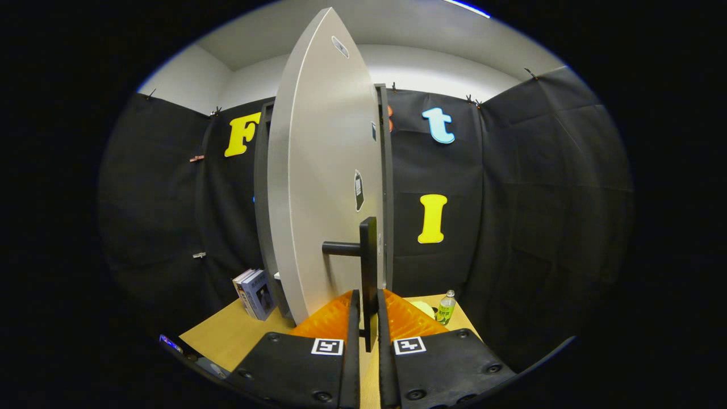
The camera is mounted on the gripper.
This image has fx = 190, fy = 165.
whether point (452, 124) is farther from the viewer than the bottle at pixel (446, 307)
yes
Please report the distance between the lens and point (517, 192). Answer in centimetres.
Point (517, 192) sits about 66.1 centimetres away.
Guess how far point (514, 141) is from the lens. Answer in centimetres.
Estimated at 62.5 centimetres.
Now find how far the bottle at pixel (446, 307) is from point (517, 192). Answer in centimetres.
66.4 centimetres or so.
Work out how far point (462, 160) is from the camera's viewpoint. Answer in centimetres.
Roughly 88.1 centimetres from the viewpoint.
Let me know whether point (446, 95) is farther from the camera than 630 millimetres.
yes
